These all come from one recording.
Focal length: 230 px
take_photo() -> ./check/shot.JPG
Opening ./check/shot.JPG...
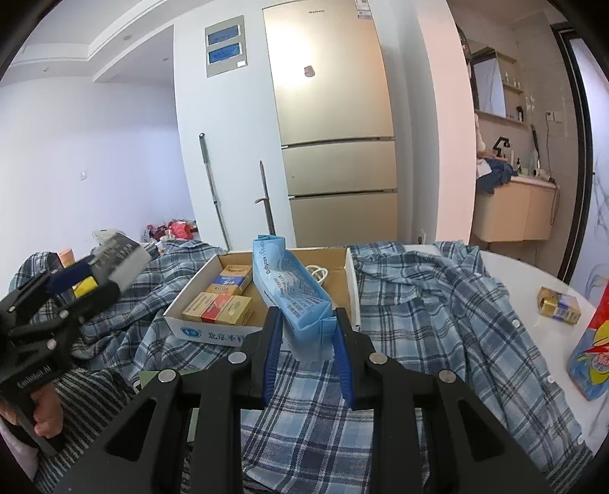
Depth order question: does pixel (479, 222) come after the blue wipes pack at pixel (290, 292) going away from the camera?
Yes.
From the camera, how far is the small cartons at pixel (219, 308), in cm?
29.6 cm.
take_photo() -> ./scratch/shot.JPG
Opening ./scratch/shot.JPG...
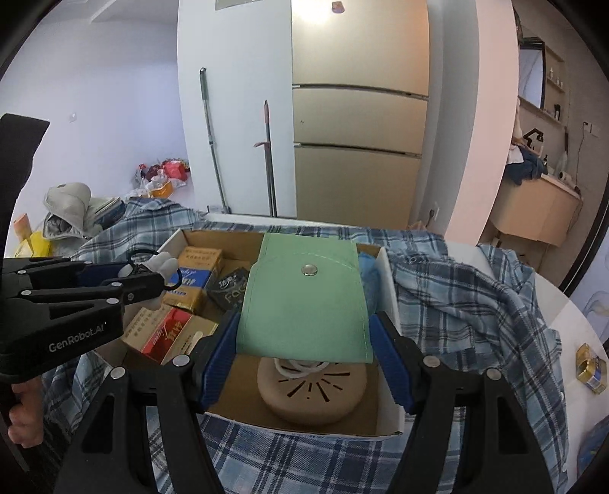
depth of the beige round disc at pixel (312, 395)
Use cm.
14.2 cm.
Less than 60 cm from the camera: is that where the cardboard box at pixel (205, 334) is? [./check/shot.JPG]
Yes.
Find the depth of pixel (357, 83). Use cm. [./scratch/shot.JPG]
67.9 cm.
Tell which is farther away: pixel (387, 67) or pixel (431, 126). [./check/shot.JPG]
Pixel (387, 67).
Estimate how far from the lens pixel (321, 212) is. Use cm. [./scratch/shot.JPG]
105.8 cm.
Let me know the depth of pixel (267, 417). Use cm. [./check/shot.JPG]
17.7 cm.
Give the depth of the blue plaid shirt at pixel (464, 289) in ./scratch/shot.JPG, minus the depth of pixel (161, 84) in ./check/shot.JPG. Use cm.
-212.4 cm.
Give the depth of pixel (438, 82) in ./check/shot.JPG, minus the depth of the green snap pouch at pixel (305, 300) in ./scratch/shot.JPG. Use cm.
66.1 cm.
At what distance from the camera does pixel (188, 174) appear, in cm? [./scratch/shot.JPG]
277.9 cm.
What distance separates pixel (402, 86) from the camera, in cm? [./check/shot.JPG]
117.8 cm.
